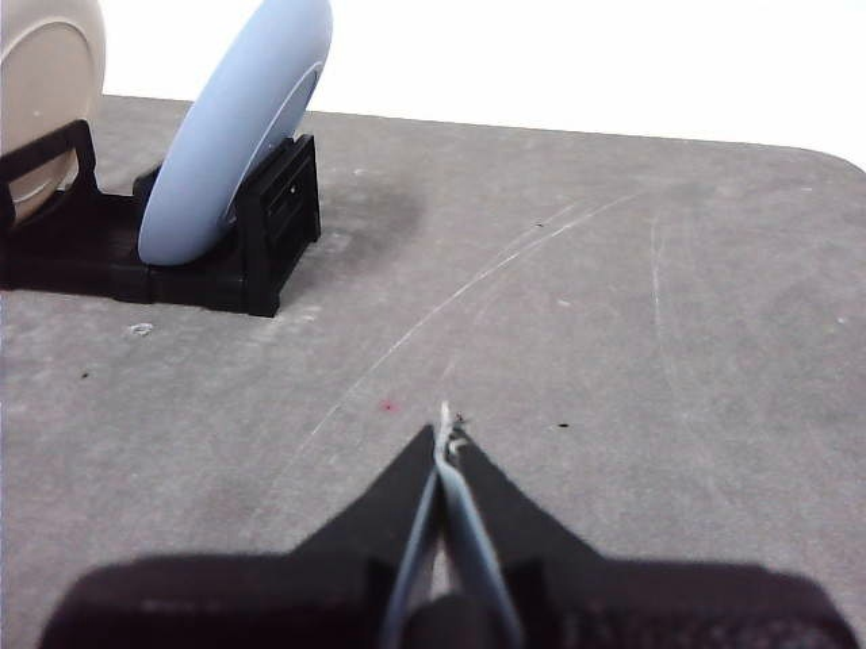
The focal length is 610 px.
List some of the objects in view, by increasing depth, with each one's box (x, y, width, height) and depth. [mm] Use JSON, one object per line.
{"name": "light blue plate", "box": [138, 0, 194, 265], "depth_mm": 292}
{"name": "beige plate", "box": [0, 0, 106, 222], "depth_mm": 360}

